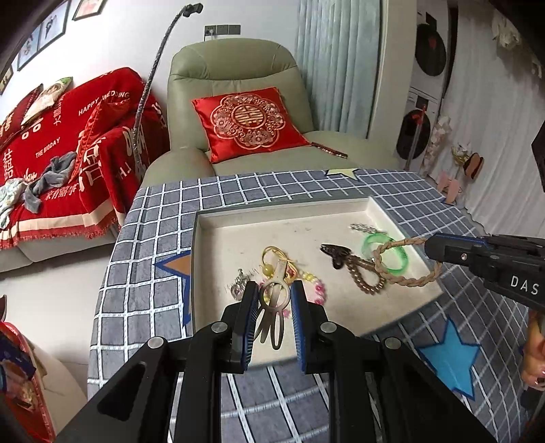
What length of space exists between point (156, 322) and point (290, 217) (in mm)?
242

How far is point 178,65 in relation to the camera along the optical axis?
0.725m

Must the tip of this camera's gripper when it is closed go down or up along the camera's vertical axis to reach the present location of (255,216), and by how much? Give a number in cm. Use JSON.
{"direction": "up", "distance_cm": 5.9}

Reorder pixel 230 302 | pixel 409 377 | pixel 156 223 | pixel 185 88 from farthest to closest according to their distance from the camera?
pixel 185 88 > pixel 156 223 > pixel 230 302 > pixel 409 377

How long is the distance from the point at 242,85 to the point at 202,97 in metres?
0.219

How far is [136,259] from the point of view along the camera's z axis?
0.260 metres

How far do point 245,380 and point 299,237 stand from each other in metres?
0.203

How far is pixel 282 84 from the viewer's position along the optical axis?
3.038ft

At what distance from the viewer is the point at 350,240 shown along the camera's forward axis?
11.85 inches

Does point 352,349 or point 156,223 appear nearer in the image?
point 352,349

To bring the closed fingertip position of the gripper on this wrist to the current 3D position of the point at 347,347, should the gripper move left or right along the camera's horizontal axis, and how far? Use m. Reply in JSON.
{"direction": "right", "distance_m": 0.027}

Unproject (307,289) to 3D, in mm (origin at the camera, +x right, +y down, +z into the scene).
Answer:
(38, 65, 236)

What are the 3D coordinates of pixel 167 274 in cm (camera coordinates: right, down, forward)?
(-14.1, 5.4, 24.5)

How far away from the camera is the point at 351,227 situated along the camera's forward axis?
32.1 cm

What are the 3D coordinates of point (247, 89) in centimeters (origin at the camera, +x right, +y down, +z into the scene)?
(-14.0, -72.2, 87.2)

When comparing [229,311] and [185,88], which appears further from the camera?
[185,88]

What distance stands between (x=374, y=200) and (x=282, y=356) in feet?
0.936

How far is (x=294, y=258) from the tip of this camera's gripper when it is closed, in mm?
142

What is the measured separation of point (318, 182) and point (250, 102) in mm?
622

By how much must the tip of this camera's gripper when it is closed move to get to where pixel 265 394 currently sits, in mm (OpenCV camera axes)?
(-9, 114, 22)

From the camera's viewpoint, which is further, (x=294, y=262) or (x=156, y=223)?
(x=156, y=223)

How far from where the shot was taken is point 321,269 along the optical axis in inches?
10.21

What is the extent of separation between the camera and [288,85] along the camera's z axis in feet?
3.089

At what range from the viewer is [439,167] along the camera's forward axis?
164.2 centimetres

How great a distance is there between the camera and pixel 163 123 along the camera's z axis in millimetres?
1080

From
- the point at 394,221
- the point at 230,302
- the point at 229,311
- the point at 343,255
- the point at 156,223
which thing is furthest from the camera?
the point at 156,223
